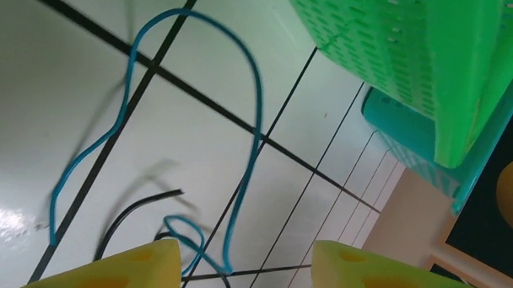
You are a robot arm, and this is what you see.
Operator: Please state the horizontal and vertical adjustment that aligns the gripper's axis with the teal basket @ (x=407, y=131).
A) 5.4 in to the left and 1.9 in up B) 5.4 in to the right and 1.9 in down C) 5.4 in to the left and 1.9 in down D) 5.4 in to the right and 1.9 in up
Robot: B)
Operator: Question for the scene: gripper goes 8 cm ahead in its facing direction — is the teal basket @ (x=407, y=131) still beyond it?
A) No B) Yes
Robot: B)
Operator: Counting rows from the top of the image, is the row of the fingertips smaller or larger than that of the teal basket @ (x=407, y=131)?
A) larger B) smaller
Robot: A)
